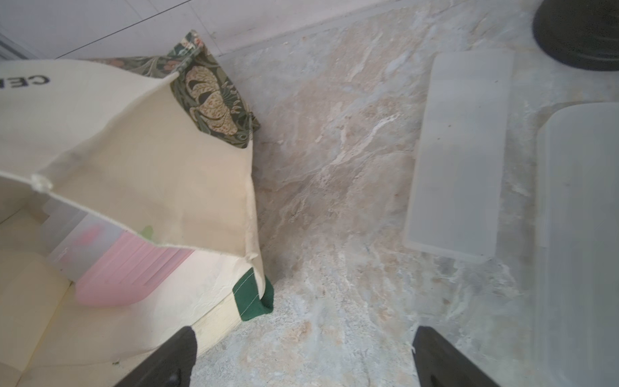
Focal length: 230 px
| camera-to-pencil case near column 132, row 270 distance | 268 mm |
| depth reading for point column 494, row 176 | 223 mm |
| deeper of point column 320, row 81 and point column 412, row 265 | point column 320, row 81 |
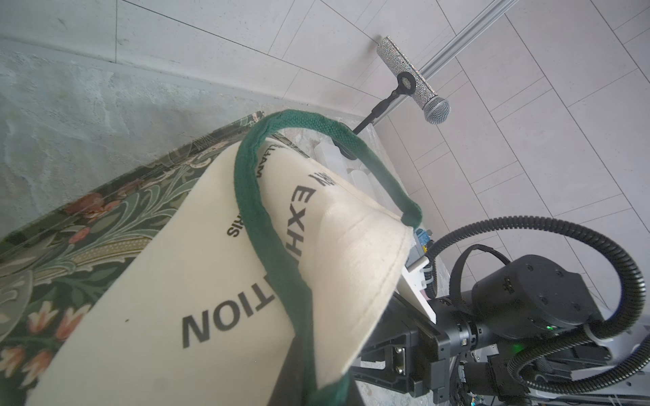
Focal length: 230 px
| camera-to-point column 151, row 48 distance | 343 mm |
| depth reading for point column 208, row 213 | 136 mm |
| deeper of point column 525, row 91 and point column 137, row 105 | point column 525, row 91 |
